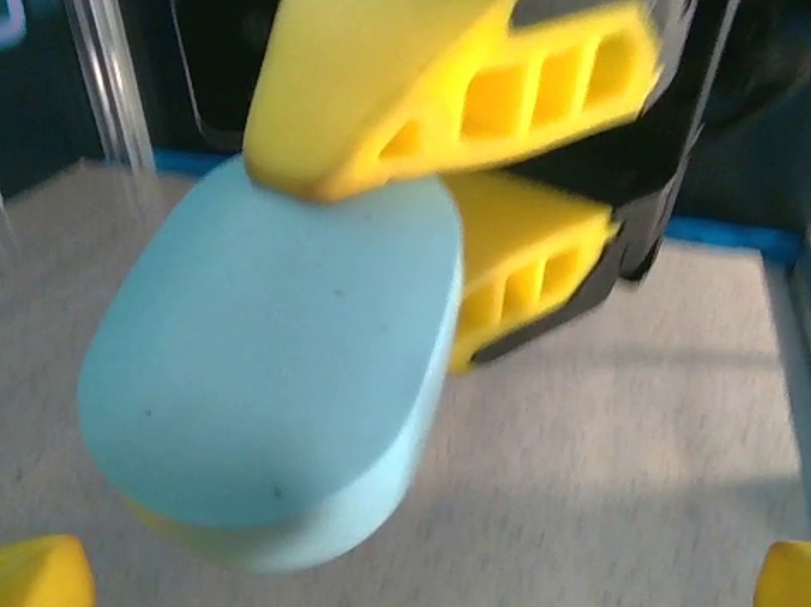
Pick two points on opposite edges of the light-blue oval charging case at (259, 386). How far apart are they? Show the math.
Physical size ≈ 4.2 cm
Opposite edges: (217, 555), (305, 202)
Size in pixels = √((305 - 217)² + (555 - 202)²) = 364 px
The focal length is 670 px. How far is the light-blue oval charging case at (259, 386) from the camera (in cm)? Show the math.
Depth = focal length × physical size / size in pixels = 670 × 4.2 / 364 = 7.7 cm
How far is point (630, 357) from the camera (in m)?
0.453
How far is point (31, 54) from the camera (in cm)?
65.9
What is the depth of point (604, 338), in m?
0.471
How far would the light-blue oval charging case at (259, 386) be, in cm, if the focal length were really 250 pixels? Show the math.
Depth = focal length × physical size / size in pixels = 250 × 4.2 / 364 = 2.9 cm
